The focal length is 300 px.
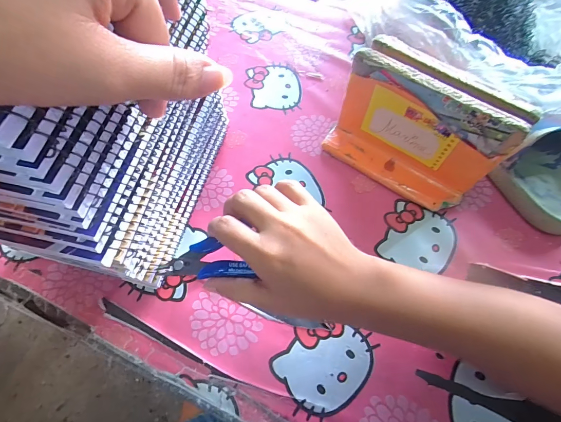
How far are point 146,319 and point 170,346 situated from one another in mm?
34

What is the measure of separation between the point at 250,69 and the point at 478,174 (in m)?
0.310

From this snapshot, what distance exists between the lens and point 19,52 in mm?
85

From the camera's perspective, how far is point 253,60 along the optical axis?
0.429 meters

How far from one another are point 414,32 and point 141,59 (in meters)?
0.345

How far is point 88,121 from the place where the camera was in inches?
5.58

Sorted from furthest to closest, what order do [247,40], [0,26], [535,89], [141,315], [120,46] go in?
[247,40] > [535,89] > [141,315] > [120,46] > [0,26]

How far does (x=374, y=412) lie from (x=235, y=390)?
0.380 feet

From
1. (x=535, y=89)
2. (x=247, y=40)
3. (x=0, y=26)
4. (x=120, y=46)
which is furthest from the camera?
(x=247, y=40)

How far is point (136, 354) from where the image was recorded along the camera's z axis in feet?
0.869

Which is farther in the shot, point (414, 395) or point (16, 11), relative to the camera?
point (414, 395)

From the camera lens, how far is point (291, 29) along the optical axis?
0.461m

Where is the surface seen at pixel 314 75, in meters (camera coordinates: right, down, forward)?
(0.046, -0.187, 0.417)

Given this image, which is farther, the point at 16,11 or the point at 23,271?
the point at 23,271

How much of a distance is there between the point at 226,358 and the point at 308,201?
156mm

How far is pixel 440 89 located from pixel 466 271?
0.175 m

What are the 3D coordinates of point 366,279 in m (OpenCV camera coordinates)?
(0.059, 0.047, 0.208)

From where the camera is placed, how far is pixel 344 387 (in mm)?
256

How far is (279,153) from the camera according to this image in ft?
1.184

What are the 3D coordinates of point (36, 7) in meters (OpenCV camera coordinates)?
(-0.067, -0.056, 0.084)

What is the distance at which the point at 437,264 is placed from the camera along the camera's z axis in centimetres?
29.8

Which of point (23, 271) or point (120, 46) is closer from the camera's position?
point (120, 46)

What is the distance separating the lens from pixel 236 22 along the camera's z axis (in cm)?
47.2
